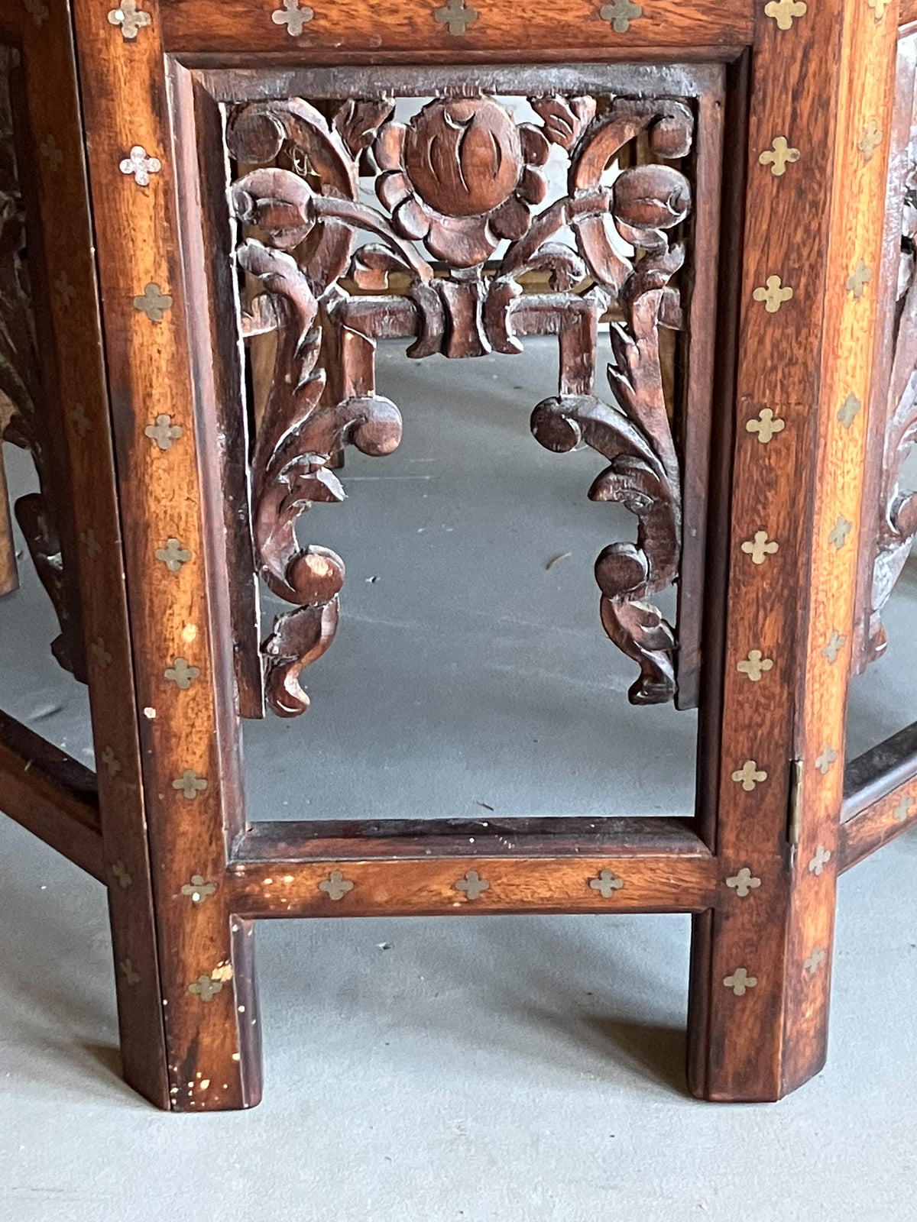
1. Give me the depth of the wooden stretcher rail at (471, 867). In mm, please. Leave out the unit.
817
2. Depth estimate for the hinge at (795, 802), please. In mm, please. Leave out the unit.
804
3. For the spot at pixel (352, 954) and the spot at pixel (623, 573), whose distance to the camera is larger?
spot at pixel (352, 954)
